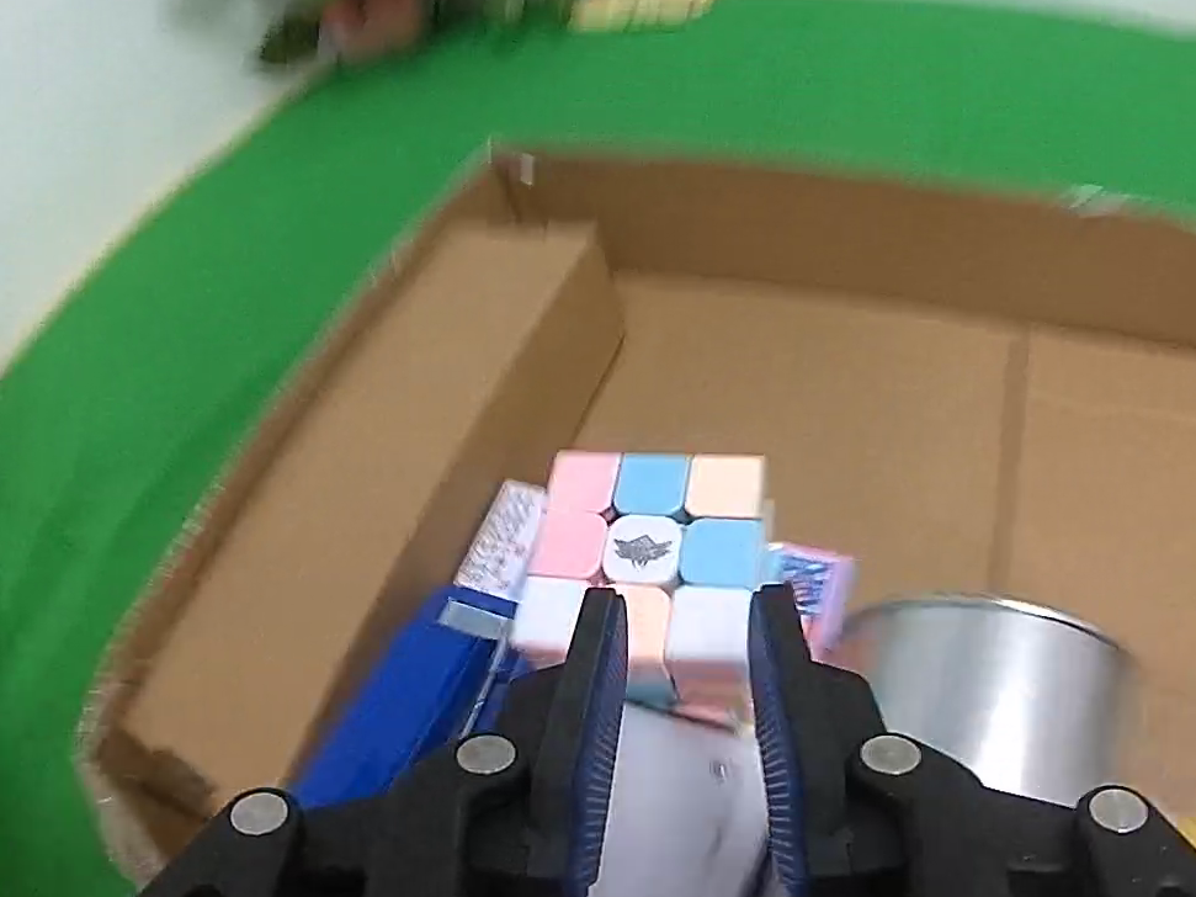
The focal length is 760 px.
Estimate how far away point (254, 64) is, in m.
0.754
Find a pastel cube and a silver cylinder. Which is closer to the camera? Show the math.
Pastel cube: pixel (639, 553), depth ~ 19.8 cm
Silver cylinder: pixel (1009, 686), depth ~ 15.9 cm
Comparison: 15.9 < 19.8
Answer: silver cylinder
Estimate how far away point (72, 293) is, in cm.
59.8
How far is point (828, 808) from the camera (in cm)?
7.1
